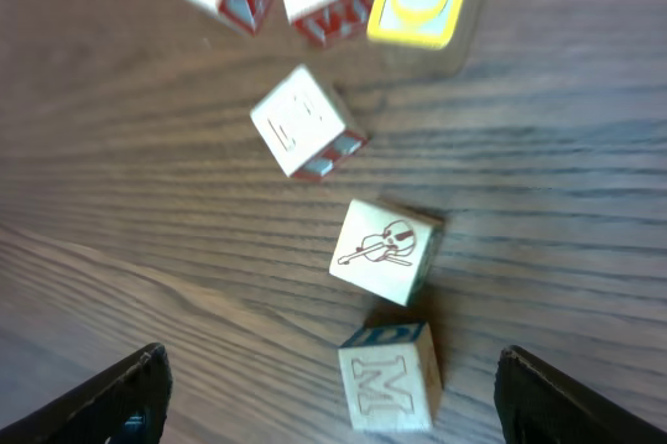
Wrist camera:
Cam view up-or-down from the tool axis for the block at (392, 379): down
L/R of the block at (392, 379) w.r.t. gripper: right
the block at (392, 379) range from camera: 5 in
